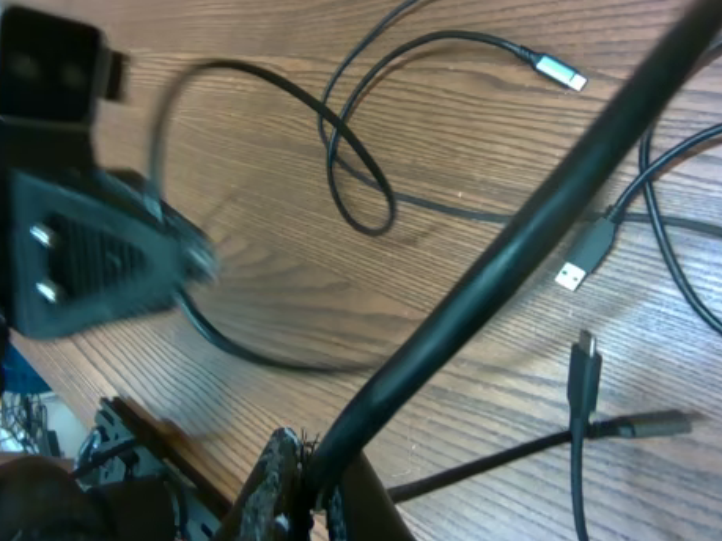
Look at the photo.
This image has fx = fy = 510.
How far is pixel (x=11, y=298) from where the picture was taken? approximately 188 mm
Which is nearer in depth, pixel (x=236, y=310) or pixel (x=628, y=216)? pixel (x=628, y=216)
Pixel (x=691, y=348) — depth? approximately 251 mm
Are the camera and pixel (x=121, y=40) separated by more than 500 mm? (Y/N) Y
